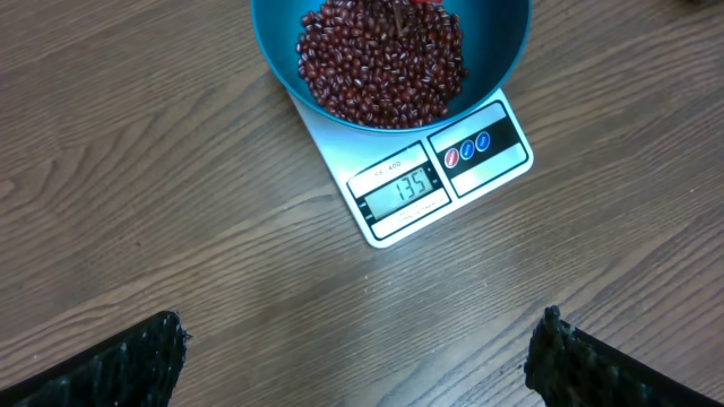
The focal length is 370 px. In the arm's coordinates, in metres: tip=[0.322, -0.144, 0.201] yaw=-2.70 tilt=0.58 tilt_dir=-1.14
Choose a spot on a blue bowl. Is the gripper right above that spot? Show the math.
Blue bowl: at (493, 18)
Where the gripper would land: (359, 276)
Gap right in the picture ≈ 0.091 m
Gap up in the picture ≈ 0.183 m
Picture right, in the arm's axes = (cos(yaw), sin(yaw)) = (cos(-2.70), sin(-2.70)) = (-0.904, -0.427)
Picture up, in the arm's axes = (-sin(yaw), cos(yaw)) = (0.427, -0.904)
Move = gap right * picture right + gap up * picture up = 0.091 * (-0.904, -0.427) + 0.183 * (0.427, -0.904) = (-0.004, -0.204) m
Target = tip + move = (0.322, -0.144) + (-0.004, -0.204) = (0.318, -0.348) m
Length of the move = sqrt((-0.004)^2 + (-0.204)^2) = 0.204 m
Lined up (within 0.02 m)? 0.204 >= 0.02, so no
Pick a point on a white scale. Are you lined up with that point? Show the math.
White scale: at (411, 175)
Where the gripper would land: (359, 276)
Gap right in the picture ≈ 0.039 m
Gap up in the picture ≈ 0.081 m
Picture right, in the arm's axes = (cos(yaw), sin(yaw)) = (cos(-2.70), sin(-2.70)) = (-0.904, -0.427)
Picture up, in the arm's axes = (-sin(yaw), cos(yaw)) = (0.427, -0.904)
Move = gap right * picture right + gap up * picture up = 0.039 * (-0.904, -0.427) + 0.081 * (0.427, -0.904) = (-0.001, -0.090) m
Target = tip + move = (0.322, -0.144) + (-0.001, -0.090) = (0.321, -0.234) m
Length of the move = sqrt((-0.001)^2 + (-0.090)^2) = 0.090 m
Lined up (within 0.02 m)? 0.090 >= 0.02, so no
